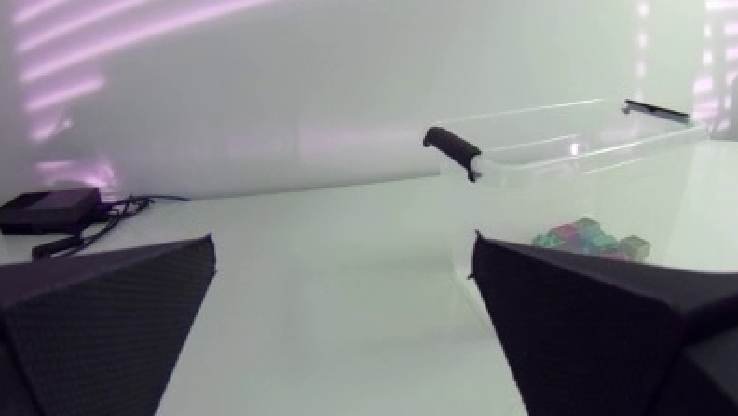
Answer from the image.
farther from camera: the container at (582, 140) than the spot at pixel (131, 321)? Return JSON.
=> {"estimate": true}
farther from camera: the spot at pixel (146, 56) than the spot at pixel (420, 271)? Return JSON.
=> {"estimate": true}
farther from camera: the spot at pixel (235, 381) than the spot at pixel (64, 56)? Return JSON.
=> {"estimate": false}
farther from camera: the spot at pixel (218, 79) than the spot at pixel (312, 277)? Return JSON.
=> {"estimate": true}
